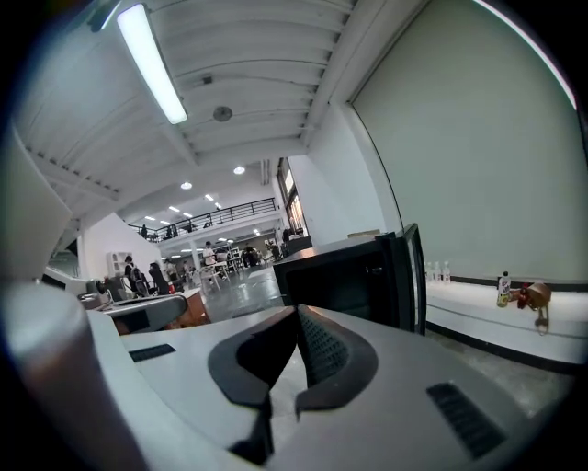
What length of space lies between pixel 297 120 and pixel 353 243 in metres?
2.672

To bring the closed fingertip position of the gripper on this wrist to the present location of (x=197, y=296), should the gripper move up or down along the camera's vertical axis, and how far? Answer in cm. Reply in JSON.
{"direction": "down", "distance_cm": 97.6}

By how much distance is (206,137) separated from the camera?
1795 millimetres

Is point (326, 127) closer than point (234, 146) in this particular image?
Yes

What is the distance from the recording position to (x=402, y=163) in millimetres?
1159

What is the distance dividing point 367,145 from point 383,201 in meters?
0.719

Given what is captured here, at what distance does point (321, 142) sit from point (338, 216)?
133.0cm

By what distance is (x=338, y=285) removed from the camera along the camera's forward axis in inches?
19.75

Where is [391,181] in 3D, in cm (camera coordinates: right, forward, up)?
(111.0, 137.1, 62.9)

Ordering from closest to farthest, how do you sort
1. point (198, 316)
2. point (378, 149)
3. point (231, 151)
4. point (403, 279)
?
point (403, 279) < point (378, 149) < point (198, 316) < point (231, 151)

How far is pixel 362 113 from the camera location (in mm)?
1370

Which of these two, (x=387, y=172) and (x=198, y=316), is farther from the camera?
(x=198, y=316)

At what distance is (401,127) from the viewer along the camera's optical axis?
3.293 ft

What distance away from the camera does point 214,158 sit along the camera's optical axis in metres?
2.189

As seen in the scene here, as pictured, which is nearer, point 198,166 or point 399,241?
point 399,241

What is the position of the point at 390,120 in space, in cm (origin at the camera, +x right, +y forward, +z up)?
(102.4, 106.7, 125.2)

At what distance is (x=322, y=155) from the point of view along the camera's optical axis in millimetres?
2197

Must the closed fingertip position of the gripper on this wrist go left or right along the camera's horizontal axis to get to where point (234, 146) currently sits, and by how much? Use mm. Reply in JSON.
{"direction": "left", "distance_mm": 1170}

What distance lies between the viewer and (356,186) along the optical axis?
1.661 m

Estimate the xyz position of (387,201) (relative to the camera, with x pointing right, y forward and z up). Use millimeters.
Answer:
(1016, 1370, 389)

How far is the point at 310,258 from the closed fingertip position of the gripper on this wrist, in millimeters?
367

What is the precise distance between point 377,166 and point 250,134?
219.4 centimetres

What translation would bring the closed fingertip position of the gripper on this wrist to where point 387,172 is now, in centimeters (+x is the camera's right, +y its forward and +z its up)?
(108.4, 128.6, 80.3)

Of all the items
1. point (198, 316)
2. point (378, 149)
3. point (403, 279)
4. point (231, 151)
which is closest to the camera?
point (403, 279)

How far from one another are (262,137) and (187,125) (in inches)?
52.69

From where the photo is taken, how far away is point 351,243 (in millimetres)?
491

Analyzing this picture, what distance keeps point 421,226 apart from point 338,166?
1362 mm
